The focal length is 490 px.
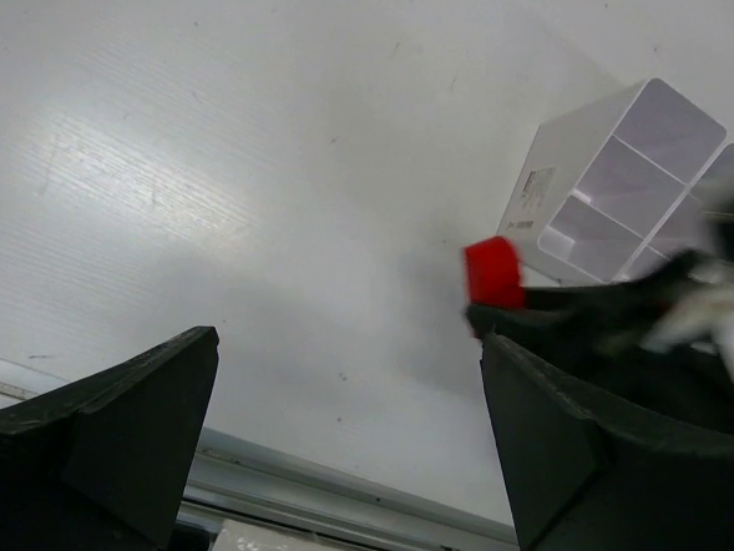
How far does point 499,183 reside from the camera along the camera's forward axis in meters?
0.491

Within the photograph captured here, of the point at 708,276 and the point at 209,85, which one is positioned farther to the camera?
the point at 209,85

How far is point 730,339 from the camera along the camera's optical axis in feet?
0.667

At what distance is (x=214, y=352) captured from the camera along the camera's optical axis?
0.152 m

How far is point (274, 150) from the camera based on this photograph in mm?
416

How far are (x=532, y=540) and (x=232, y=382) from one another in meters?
0.349

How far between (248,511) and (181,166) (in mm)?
307

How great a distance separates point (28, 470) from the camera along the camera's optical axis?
6.7cm

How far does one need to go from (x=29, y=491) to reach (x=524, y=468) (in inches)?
3.65

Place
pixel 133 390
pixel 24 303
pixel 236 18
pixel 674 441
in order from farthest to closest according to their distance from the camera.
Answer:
pixel 236 18, pixel 24 303, pixel 133 390, pixel 674 441

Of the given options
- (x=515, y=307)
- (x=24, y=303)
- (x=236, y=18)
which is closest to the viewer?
(x=515, y=307)

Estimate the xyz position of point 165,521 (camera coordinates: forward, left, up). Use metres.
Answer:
(0.112, 0.047, -0.058)

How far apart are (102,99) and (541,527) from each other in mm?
406

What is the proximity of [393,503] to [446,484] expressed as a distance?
0.058 m

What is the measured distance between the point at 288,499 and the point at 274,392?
106 millimetres

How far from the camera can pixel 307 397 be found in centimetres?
43.8

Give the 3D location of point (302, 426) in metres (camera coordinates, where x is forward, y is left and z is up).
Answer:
(0.438, 0.059, -0.137)

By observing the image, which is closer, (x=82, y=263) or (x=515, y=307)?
(x=515, y=307)

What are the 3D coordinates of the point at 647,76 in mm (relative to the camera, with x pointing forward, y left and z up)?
(545, -312, 221)

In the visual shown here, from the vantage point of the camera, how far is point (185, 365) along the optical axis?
12.4cm

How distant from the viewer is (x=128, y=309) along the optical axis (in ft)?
1.264

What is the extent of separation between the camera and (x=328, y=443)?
447 millimetres

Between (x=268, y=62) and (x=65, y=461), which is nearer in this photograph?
(x=65, y=461)
